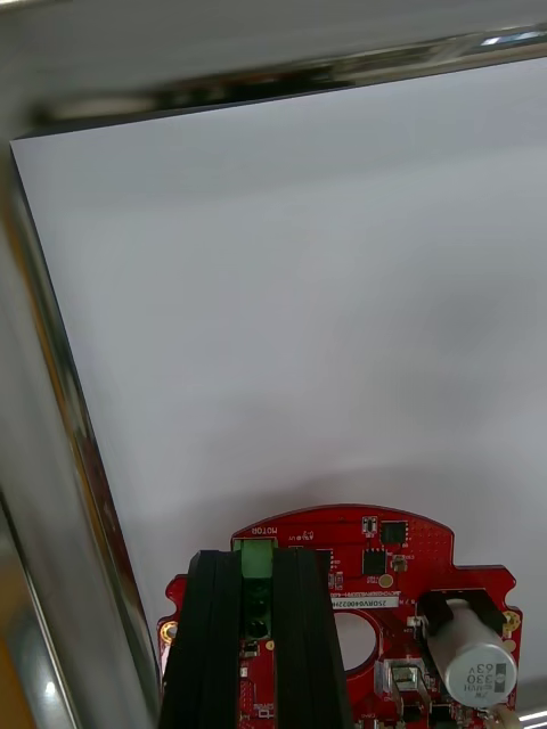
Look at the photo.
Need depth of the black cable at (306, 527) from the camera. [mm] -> not found
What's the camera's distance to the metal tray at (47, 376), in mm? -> 118
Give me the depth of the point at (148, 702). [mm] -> 146
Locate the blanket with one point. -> not in this picture
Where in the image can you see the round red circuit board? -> (377, 570)
